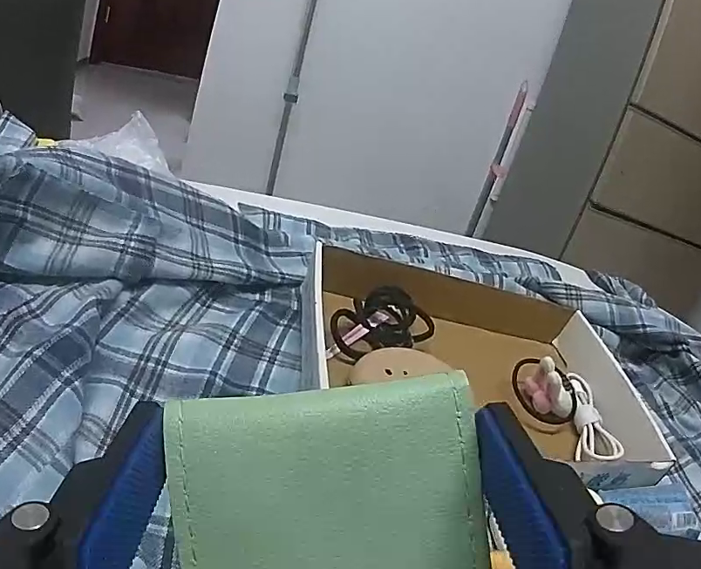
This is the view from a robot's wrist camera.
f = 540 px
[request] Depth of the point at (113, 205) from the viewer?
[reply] Approximately 0.316 meters
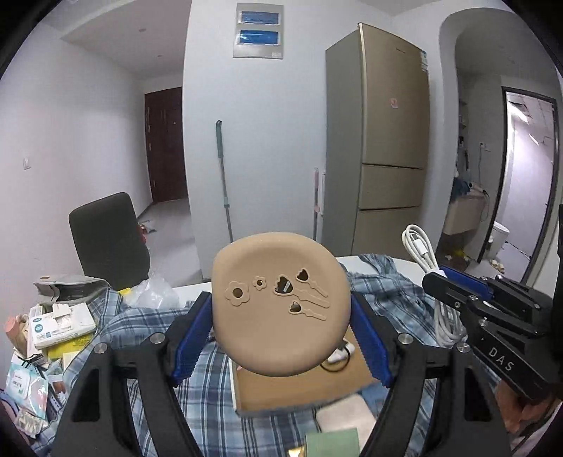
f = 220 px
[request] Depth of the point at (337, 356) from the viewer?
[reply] Approximately 0.308 meters
